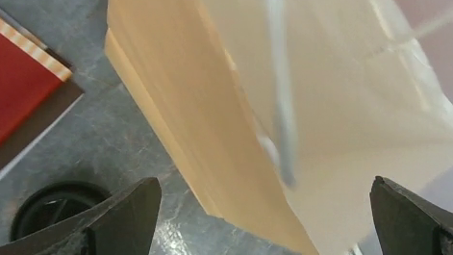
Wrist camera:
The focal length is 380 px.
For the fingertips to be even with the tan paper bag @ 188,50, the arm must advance 7.9cm.
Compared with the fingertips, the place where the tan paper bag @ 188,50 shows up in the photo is higher.
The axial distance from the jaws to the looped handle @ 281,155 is 1.9cm.
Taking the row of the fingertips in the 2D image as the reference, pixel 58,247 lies below it.
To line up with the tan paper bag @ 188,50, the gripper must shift left.
